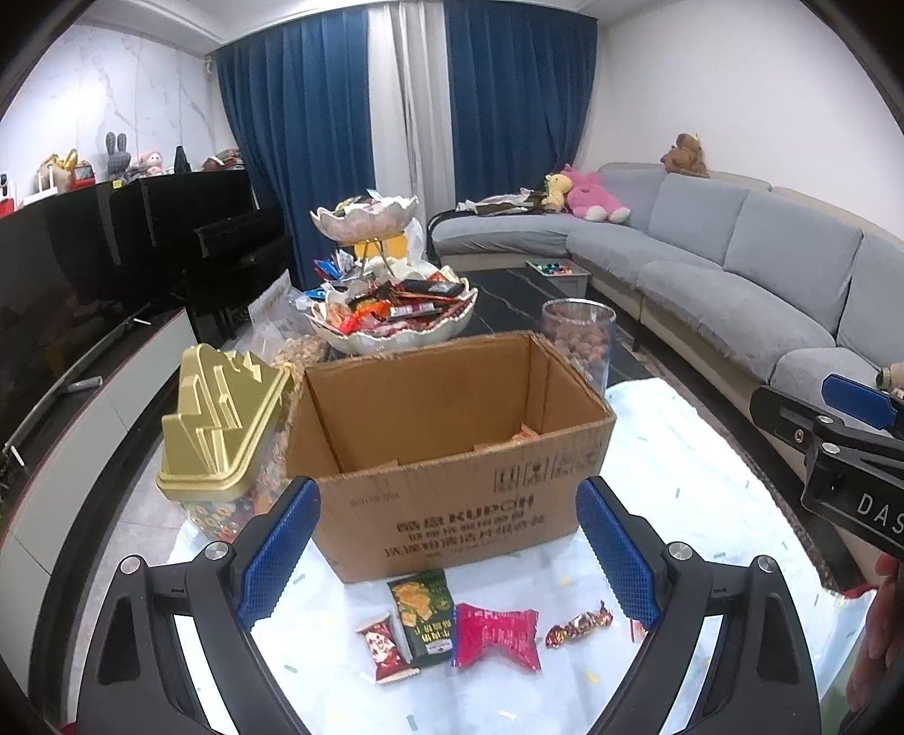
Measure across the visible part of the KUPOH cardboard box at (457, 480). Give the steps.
Actual size ≈ 20.3 cm
Opposite edges: (433, 346), (472, 561)
Size in the image = √((472 - 433)² + (561 - 346)²) = 219 px
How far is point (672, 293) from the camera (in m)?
0.985
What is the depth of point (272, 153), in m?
1.936
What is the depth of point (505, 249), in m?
1.815
